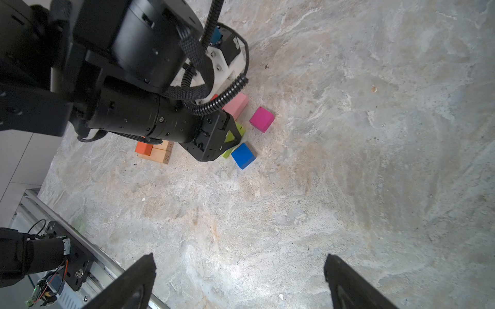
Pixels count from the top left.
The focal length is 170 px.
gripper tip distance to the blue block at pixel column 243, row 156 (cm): 20.6
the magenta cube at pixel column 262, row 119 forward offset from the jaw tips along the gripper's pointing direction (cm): 23.2
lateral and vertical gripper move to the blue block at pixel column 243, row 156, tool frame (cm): right by 1.1 and down by 2.9
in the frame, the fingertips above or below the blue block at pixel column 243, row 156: below
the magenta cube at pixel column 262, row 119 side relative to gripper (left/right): right
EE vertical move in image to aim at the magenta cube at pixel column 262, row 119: up
